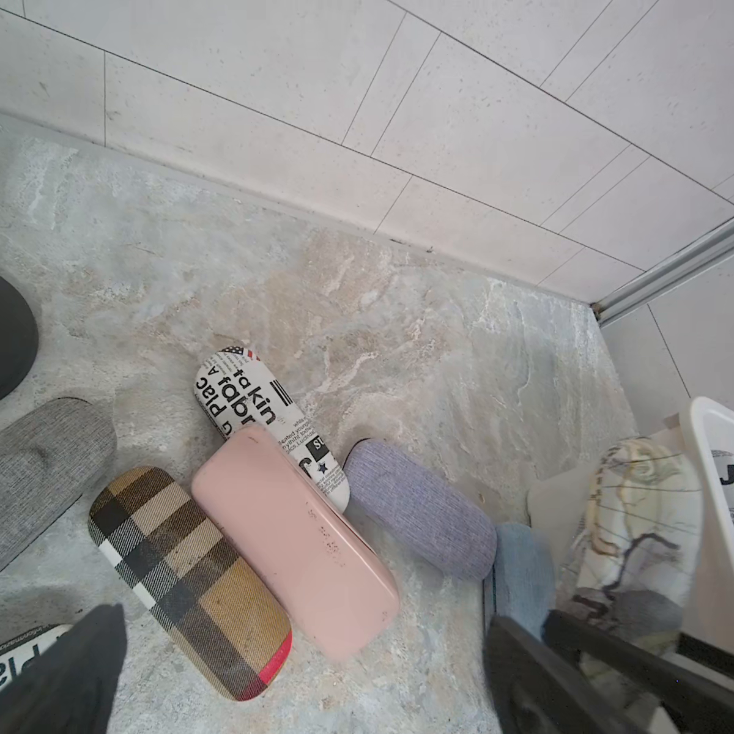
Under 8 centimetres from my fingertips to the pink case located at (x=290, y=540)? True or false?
false
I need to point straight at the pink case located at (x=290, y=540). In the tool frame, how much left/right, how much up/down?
1.2 centimetres to the left / 12.8 centimetres down
